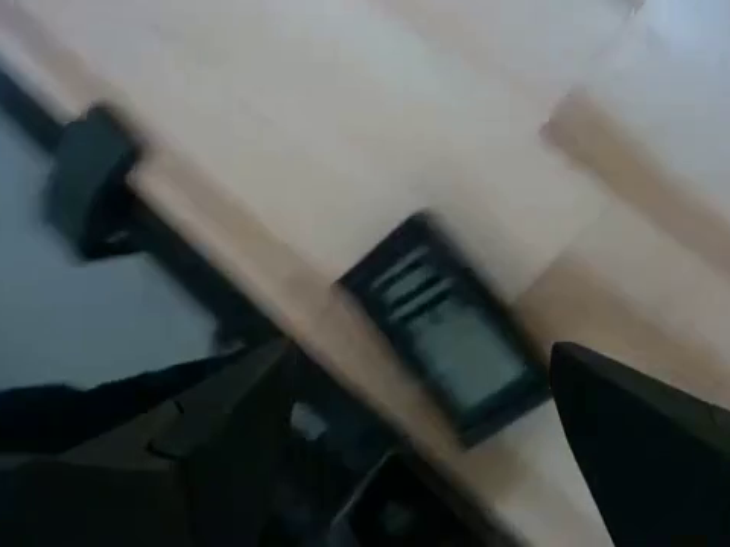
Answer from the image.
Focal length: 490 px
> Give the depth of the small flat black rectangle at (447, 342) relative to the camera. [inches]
Depth: 5.5 inches.
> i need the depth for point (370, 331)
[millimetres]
160 millimetres from the camera.
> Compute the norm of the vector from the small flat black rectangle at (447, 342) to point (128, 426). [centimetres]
Estimated: 9.2 centimetres.
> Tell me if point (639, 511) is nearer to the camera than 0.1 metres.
yes
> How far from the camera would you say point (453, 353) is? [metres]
It's 0.141 metres away.
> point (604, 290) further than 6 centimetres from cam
yes
